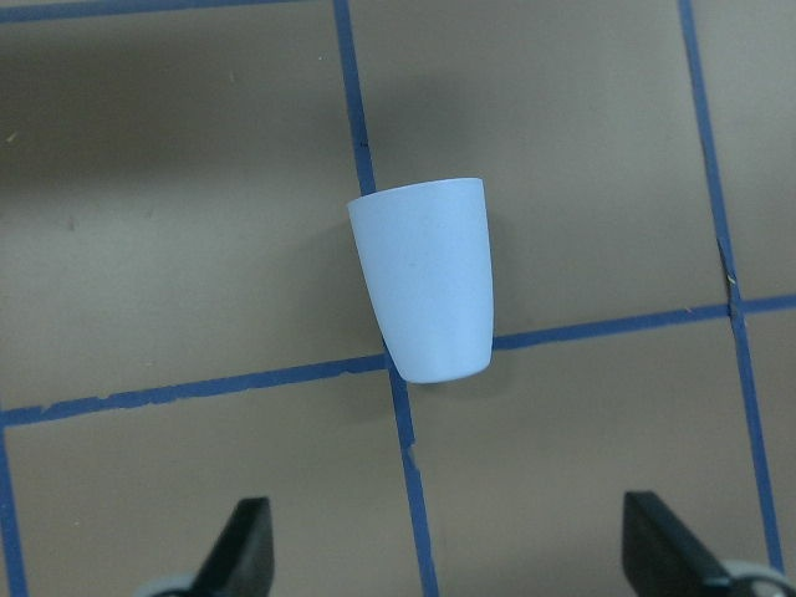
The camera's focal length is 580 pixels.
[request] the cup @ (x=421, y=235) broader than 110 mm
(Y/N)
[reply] N
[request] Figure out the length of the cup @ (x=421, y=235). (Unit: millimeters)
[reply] That's around 105 mm.
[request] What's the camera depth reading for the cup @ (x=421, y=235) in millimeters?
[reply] It's about 295 mm away.
